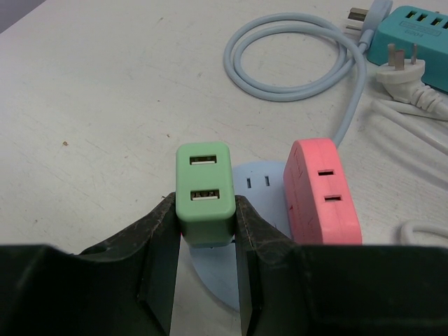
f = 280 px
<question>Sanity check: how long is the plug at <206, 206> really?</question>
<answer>approximately 5.5cm</answer>
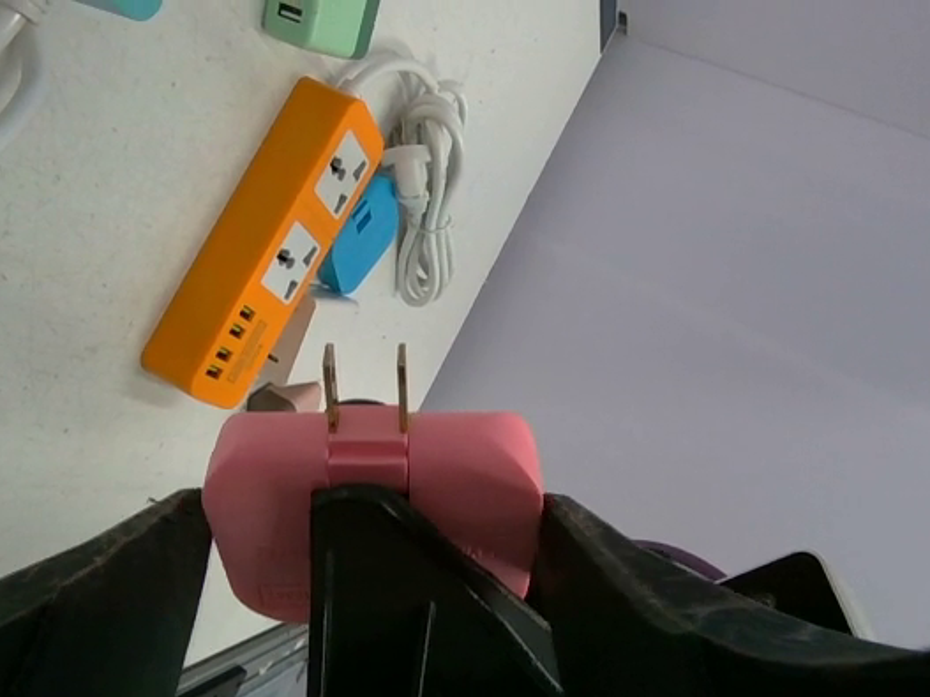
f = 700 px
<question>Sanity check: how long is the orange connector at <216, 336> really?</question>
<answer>approximately 15.4cm</answer>
